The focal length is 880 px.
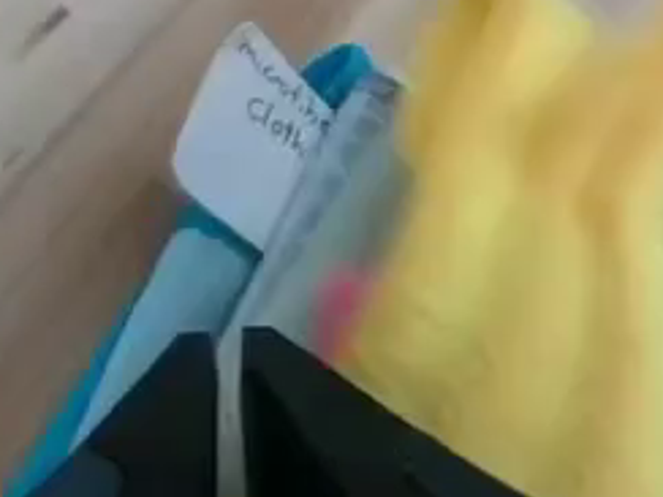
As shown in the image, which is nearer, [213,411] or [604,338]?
[213,411]

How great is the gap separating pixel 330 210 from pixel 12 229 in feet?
0.19

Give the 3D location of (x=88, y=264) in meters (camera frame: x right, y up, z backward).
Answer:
(-0.046, -0.003, -0.162)

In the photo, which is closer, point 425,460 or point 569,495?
point 425,460

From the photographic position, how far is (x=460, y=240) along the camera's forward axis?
0.412ft

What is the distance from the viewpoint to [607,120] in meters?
0.14

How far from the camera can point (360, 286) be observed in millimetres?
125

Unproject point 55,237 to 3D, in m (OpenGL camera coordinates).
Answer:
(-0.052, 0.002, -0.159)

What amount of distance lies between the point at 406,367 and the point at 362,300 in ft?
0.04

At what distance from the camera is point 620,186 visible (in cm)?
13.9

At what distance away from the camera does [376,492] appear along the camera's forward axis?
0.222 feet

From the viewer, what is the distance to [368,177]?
0.473 ft

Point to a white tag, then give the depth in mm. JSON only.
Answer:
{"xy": [262, 131], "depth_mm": 151}

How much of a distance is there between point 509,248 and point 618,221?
0.059ft

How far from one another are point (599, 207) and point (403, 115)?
31 millimetres

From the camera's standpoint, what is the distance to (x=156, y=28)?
0.19 m

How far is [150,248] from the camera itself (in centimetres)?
17.3

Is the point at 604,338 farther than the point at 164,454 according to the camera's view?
Yes
